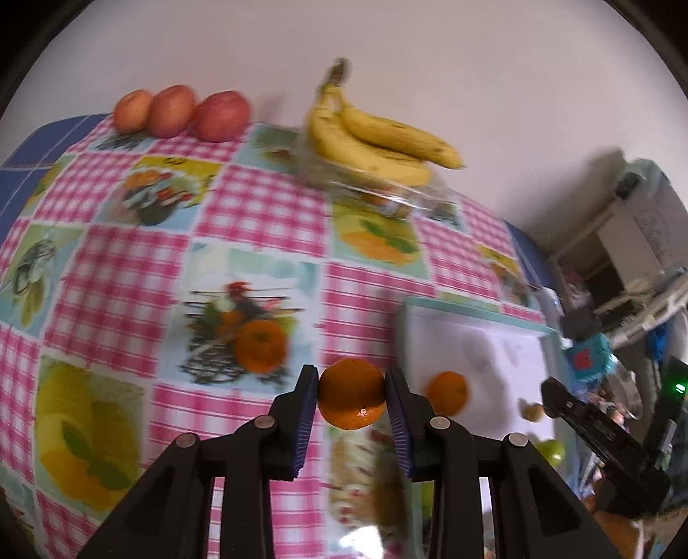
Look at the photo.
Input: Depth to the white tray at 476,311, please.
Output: That's 25.5 cm.
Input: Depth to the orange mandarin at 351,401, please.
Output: That's 11.4 cm.
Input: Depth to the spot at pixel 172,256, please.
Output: That's 18.4 cm.
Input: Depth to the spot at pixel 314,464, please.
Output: That's 16.1 cm.
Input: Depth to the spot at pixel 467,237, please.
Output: That's 38.5 cm.
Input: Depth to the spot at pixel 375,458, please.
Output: That's 17.8 cm.
